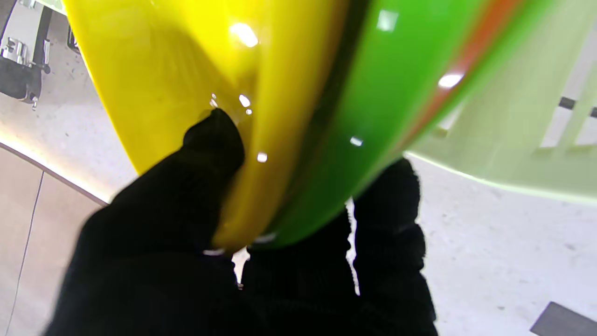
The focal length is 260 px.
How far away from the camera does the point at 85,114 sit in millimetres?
390

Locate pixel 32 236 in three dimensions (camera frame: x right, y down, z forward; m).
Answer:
(-0.439, 0.109, 0.438)

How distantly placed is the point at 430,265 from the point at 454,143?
152 mm

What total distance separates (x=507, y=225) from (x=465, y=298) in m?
0.085

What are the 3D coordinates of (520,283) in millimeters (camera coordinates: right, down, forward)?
(226, 104, 239)

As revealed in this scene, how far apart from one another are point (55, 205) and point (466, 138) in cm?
56.9

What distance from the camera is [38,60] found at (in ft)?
1.305

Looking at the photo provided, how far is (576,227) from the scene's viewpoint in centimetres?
22.1

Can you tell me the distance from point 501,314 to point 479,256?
63mm

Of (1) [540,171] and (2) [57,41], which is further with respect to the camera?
(2) [57,41]

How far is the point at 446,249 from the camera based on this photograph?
0.256m

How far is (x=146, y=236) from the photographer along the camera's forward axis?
0.200 feet

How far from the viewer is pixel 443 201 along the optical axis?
0.828 ft

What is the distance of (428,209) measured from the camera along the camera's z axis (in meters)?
0.258

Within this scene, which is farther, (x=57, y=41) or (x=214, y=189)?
(x=57, y=41)

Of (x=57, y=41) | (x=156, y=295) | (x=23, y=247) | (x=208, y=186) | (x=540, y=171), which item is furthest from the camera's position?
(x=23, y=247)

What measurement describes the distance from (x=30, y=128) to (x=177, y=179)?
1.745 feet

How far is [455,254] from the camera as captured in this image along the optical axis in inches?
10.00

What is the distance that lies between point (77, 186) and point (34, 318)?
28.2 centimetres

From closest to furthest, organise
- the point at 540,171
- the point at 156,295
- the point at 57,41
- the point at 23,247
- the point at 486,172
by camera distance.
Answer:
1. the point at 156,295
2. the point at 540,171
3. the point at 486,172
4. the point at 57,41
5. the point at 23,247

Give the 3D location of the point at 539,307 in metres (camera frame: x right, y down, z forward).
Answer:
(0.243, 0.126, 0.237)

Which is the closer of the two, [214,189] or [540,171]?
[214,189]

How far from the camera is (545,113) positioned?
0.440ft
